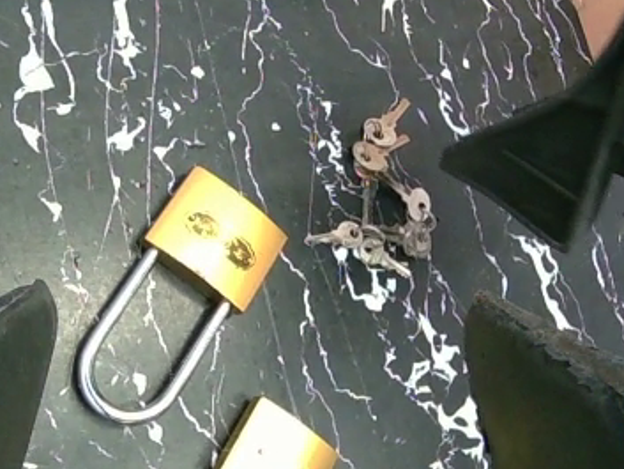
Would the brass padlock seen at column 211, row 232 be cut away before the middle if you cropped the photo bit by bit from its left side? Yes
To get the brass padlock more centred, should the arm rotate the camera a bit right? No
